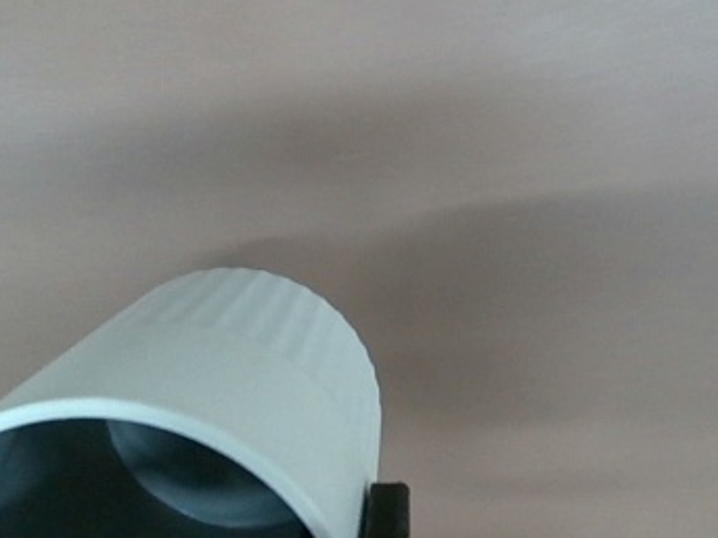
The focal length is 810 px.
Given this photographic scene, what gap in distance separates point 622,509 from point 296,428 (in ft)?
0.617

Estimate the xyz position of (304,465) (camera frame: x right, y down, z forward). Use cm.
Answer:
(-0.9, 3.2, 13.6)

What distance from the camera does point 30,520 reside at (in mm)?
186

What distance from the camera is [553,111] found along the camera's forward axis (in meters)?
0.257

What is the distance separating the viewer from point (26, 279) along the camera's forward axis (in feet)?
1.009

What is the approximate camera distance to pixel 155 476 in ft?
0.734

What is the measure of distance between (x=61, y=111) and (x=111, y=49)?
30 millimetres

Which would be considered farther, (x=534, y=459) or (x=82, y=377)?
(x=534, y=459)

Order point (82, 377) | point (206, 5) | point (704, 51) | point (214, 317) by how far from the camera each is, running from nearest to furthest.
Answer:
point (82, 377)
point (214, 317)
point (704, 51)
point (206, 5)

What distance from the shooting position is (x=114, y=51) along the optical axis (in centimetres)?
27.9

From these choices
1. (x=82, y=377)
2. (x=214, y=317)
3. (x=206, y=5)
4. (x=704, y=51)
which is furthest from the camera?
(x=206, y=5)

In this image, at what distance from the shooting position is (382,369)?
0.291m

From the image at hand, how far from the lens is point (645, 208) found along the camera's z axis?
259 mm

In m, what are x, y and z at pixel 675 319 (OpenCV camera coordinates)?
(0.107, 0.017, 0.267)

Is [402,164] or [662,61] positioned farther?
[402,164]

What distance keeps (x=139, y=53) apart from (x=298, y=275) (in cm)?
9.3

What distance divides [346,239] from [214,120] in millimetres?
61

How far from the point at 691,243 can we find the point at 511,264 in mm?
60

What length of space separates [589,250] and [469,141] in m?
0.054

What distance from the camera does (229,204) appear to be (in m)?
0.285

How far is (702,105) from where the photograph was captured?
0.248m

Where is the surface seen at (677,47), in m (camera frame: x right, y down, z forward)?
(0.100, -0.070, 0.245)

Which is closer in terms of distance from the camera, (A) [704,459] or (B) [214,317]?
(B) [214,317]
